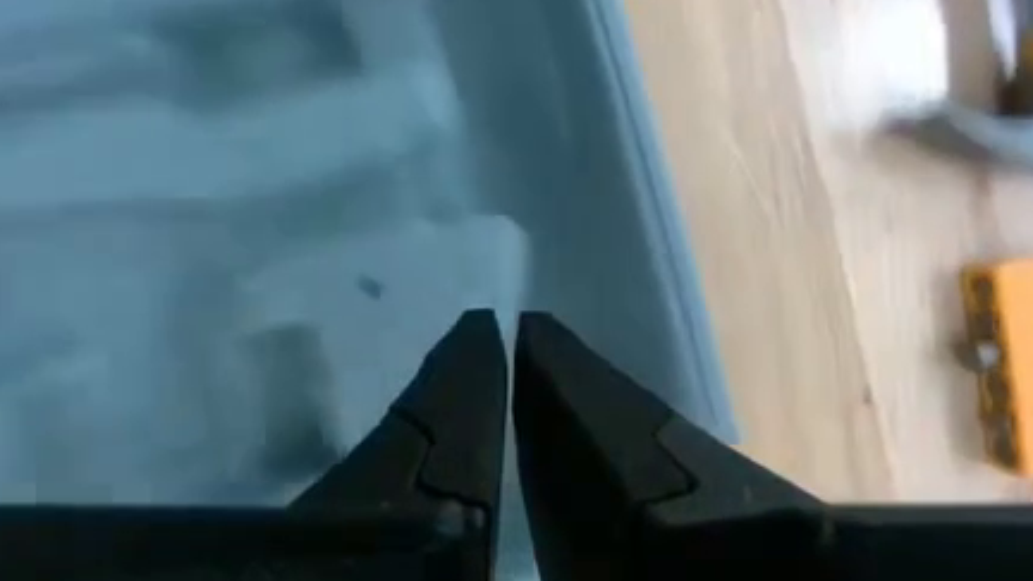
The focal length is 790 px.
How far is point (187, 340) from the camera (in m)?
0.13
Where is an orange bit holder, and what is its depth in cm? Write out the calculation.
Position in the image: (1019, 364)
Endpoints: (1007, 258), (1026, 477)
Size in the image = √((1026 − 1007)² + (477 − 258)²) = 220 px
Actual size ≈ 5.0 cm
Distance from the camera = focal length × actual size / size in the image = 790 × 5.0 / 220 = 18.0 cm
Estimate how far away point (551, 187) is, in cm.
15.1
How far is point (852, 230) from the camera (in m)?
0.18
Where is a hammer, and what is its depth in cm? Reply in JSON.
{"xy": [1031, 58], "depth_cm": 18.1}
